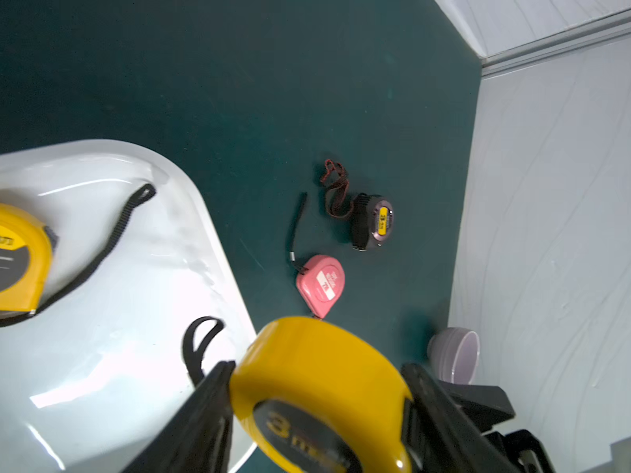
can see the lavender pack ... no
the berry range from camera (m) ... berry not found
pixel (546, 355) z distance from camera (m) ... 0.484
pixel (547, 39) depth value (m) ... 0.471
